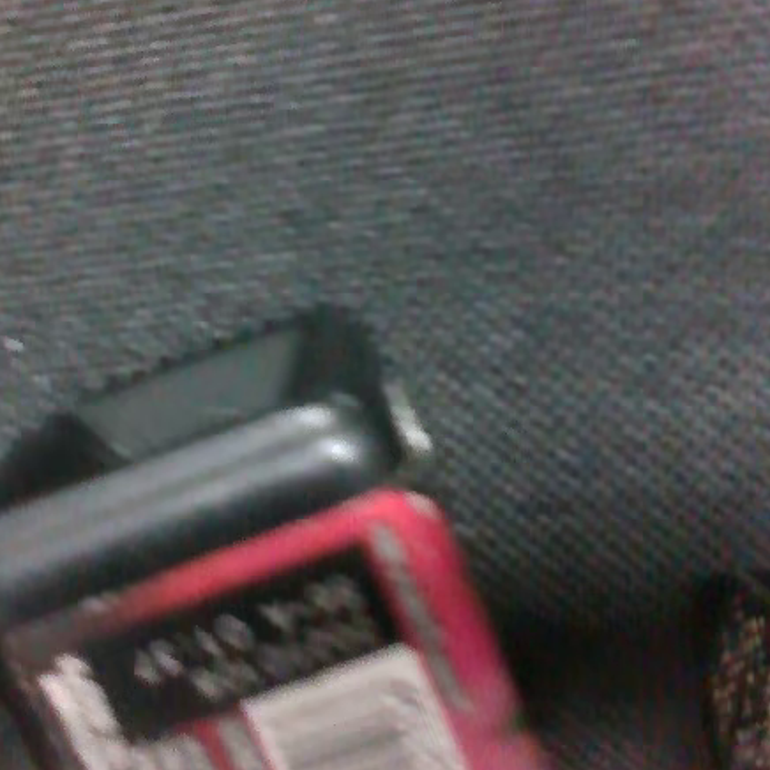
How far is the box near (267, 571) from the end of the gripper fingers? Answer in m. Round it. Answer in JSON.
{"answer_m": 0.04}

